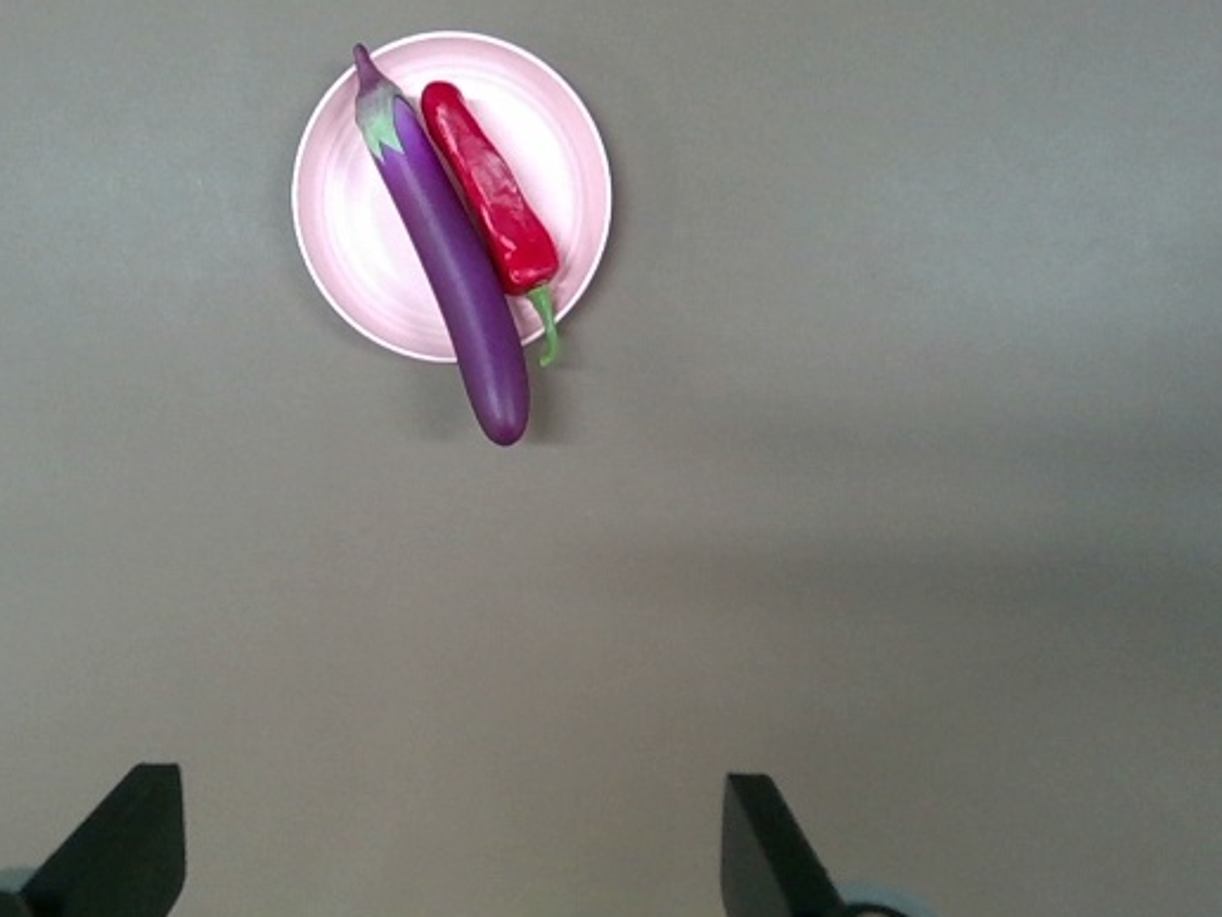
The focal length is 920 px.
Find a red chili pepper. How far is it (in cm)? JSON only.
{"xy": [522, 249], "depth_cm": 54.9}
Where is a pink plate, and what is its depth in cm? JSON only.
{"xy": [358, 257], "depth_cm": 59.5}
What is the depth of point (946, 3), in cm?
56.4
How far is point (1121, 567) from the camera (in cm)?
62.8
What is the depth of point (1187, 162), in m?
0.58
